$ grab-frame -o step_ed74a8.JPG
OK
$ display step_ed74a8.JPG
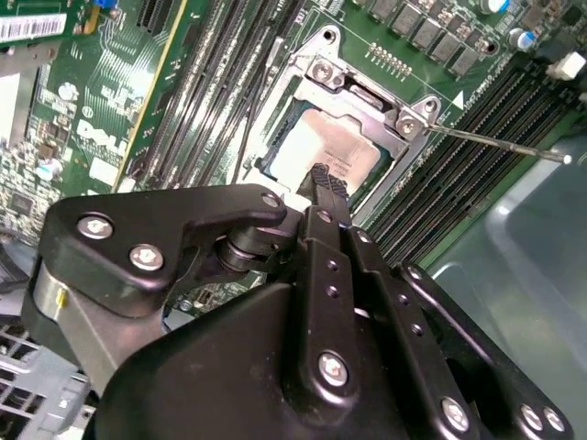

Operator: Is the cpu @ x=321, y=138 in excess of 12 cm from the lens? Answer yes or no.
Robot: yes
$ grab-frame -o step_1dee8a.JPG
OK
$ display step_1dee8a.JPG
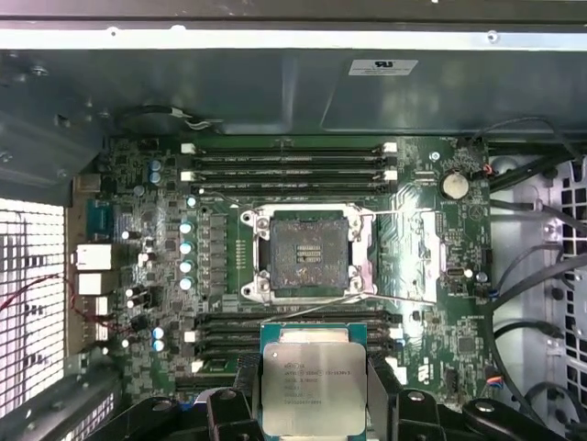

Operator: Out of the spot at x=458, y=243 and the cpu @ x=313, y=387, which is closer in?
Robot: the cpu @ x=313, y=387
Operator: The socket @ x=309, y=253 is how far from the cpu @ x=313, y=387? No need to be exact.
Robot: 13 cm
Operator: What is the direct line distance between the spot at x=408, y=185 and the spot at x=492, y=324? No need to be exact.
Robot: 13 cm
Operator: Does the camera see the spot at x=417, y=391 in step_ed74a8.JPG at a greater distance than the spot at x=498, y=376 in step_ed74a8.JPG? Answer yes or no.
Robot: no
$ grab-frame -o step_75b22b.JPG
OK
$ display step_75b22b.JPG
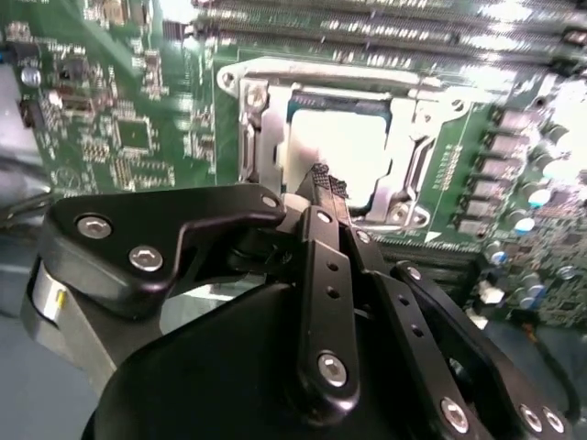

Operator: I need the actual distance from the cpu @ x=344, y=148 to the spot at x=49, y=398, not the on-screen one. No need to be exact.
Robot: 17 cm
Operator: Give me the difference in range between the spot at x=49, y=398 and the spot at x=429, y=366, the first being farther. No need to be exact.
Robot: 8 cm
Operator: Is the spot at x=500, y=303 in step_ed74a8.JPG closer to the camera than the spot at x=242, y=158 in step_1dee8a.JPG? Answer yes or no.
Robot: yes
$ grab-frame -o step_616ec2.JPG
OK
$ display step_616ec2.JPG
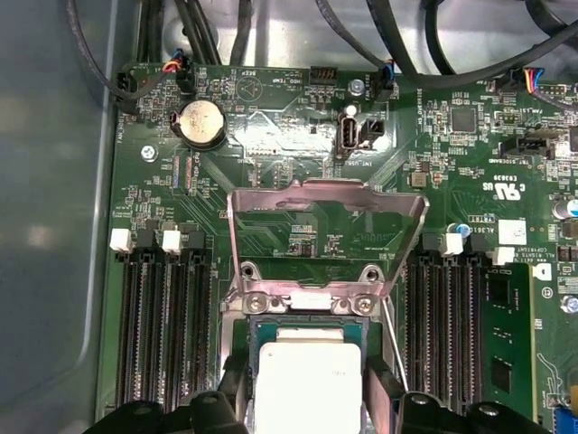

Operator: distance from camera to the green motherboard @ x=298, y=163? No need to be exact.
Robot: 17 cm
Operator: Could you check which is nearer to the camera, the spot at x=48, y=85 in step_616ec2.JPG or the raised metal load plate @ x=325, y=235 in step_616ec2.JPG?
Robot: the spot at x=48, y=85 in step_616ec2.JPG
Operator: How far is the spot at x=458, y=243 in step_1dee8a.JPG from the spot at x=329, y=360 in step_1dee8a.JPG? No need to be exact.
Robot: 18 cm
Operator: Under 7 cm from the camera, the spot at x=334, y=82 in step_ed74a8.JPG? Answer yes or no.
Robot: no
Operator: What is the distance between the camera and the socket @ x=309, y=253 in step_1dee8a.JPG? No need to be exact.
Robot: 28 cm
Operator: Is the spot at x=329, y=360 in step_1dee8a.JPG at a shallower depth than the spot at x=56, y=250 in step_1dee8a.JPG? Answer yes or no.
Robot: yes
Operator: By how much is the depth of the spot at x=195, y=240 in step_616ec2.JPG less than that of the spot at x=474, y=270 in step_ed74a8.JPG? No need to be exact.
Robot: 4 cm
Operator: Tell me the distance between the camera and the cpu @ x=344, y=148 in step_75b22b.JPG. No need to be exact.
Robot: 15 cm
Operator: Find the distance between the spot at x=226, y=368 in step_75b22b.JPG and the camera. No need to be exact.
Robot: 6 cm
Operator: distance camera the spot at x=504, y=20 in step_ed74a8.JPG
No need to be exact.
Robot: 15 cm
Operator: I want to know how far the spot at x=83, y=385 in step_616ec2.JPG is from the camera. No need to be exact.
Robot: 14 cm
